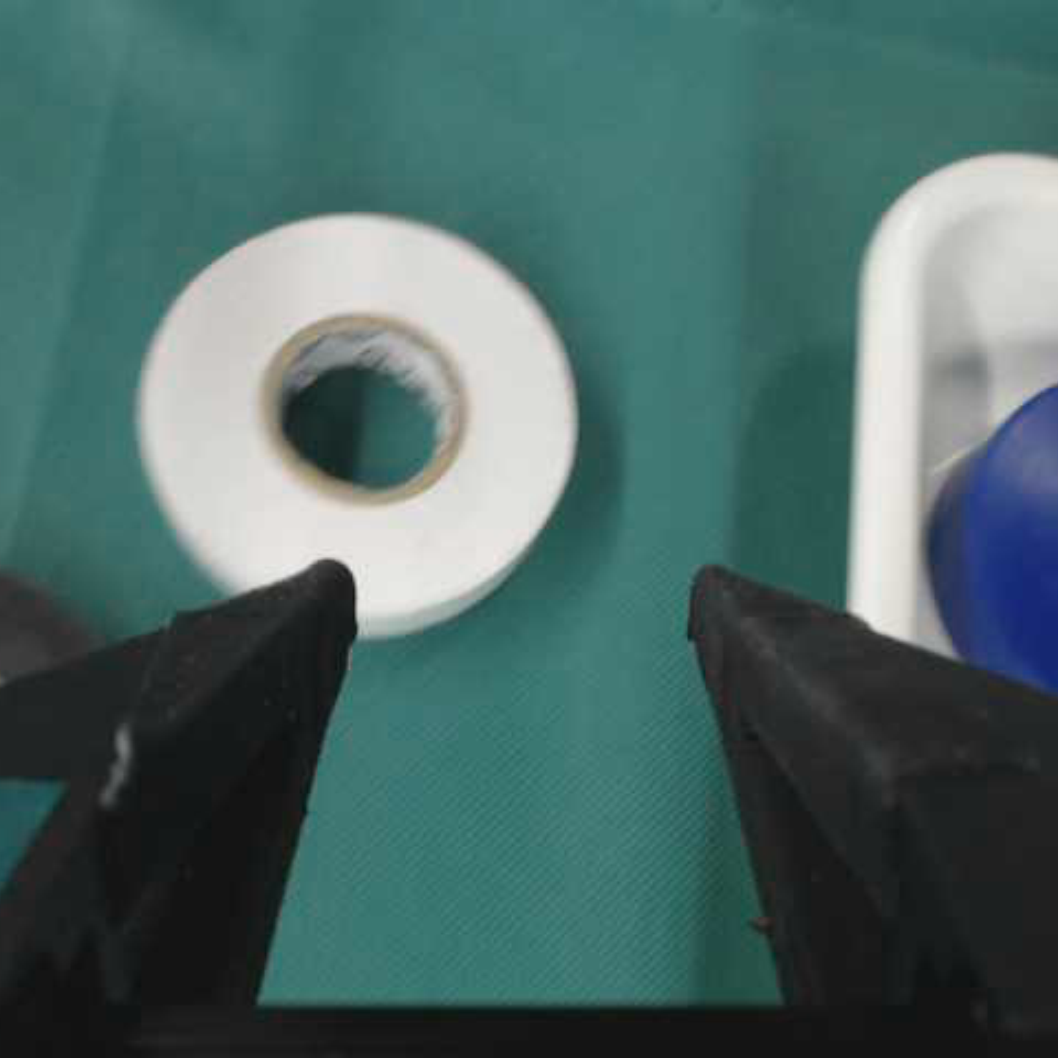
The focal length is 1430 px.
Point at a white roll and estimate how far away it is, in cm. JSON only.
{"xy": [391, 296], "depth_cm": 25.9}
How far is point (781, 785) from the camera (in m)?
0.13
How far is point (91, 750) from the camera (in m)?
0.09
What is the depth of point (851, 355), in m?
0.29
